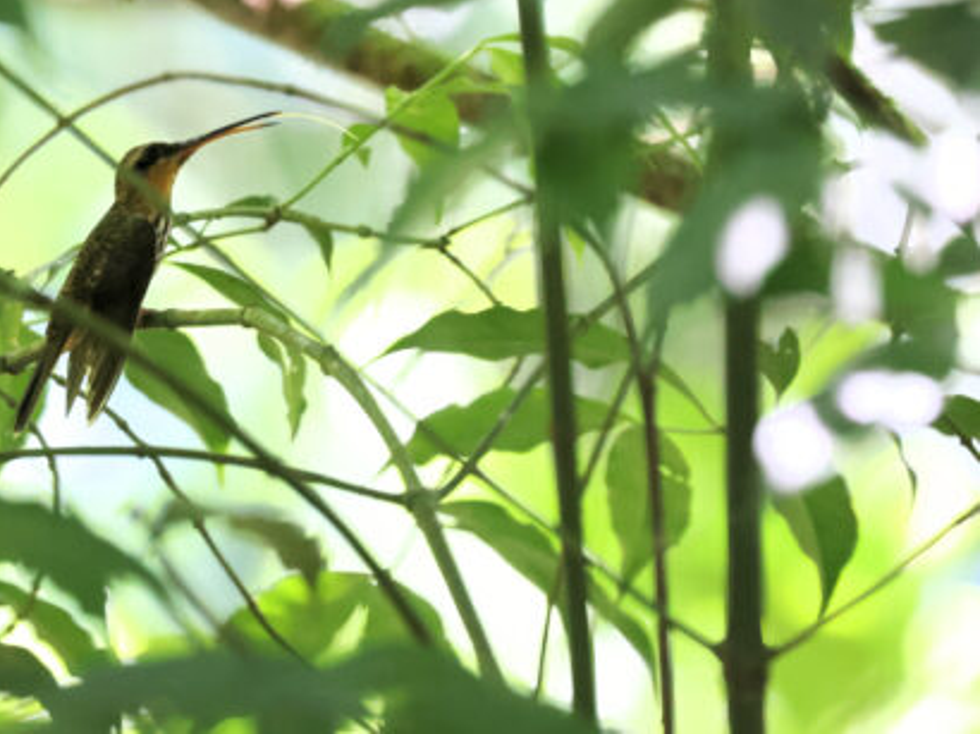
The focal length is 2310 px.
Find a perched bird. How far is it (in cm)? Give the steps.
Position in the image: (118, 268)
Opposite edges: (22, 429), (261, 113)
Size in the image = √((261 − 22)² + (429 − 113)²) = 396 px
Actual size ≈ 13.4 cm
Distance from the camera = focal length × actual size / size in the image = 2310 × 13.4 / 396 = 78.2 cm
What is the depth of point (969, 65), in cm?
36.6
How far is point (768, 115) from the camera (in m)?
0.359
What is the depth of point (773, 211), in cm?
35.6
